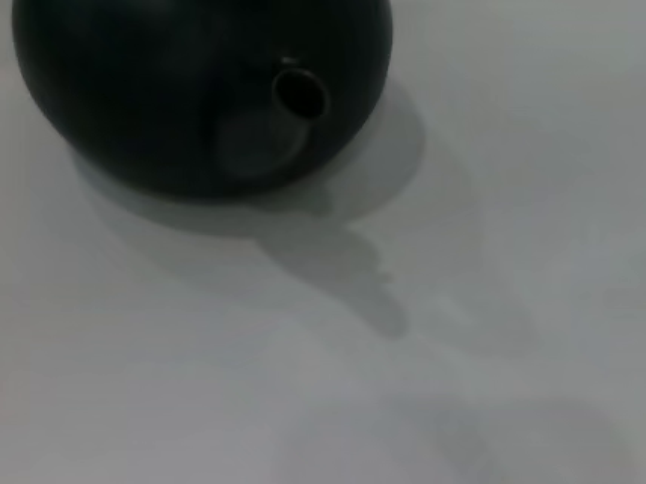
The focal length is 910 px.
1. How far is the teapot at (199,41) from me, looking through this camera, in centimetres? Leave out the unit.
26.0
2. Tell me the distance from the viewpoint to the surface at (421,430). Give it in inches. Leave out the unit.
10.1
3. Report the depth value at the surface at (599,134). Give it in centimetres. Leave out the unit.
36.0
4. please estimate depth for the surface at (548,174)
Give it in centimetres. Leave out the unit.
34.1
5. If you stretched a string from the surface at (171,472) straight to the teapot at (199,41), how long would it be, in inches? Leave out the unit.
4.7
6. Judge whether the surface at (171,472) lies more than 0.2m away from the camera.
yes
